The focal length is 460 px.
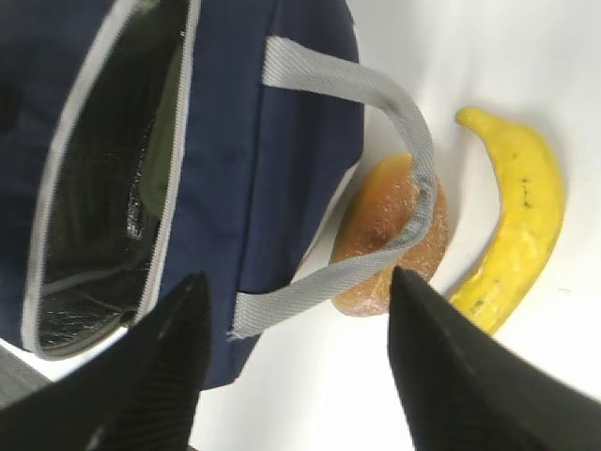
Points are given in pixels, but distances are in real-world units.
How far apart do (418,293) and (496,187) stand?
0.853 feet

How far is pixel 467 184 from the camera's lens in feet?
1.12

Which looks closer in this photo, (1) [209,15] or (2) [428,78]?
(1) [209,15]

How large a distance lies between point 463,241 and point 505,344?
0.08 m

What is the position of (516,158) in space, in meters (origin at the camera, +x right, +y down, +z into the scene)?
(0.132, -0.031, 0.288)

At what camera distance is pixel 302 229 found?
0.747 ft

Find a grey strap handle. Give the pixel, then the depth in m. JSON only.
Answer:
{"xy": [420, 150], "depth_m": 0.251}

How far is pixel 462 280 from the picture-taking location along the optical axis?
0.34 metres

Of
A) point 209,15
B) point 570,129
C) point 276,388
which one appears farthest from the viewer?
point 276,388

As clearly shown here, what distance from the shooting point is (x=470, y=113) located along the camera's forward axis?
31.7 cm

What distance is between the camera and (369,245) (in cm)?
30.7

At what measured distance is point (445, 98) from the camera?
350 mm

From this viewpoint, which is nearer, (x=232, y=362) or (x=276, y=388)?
(x=232, y=362)

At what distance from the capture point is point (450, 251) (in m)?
0.35

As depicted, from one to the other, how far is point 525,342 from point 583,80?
18.3cm

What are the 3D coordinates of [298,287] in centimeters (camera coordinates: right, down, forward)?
(-0.2, 3.8, 22.4)

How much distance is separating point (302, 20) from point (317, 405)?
1.039 ft

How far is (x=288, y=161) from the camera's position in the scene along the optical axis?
20.4 cm
